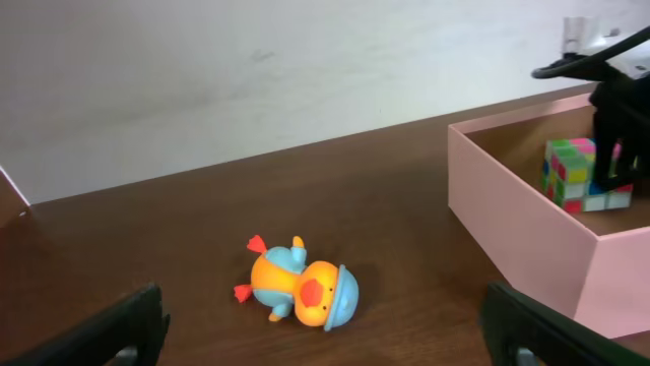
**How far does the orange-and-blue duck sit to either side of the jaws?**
0.9 cm to the left

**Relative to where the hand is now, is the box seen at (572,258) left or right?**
Right

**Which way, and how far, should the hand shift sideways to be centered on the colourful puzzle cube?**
23.4 cm to the right

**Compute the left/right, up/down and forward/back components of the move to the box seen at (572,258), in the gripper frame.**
15.4 cm to the right, then 5.9 cm down, then 9.2 cm forward

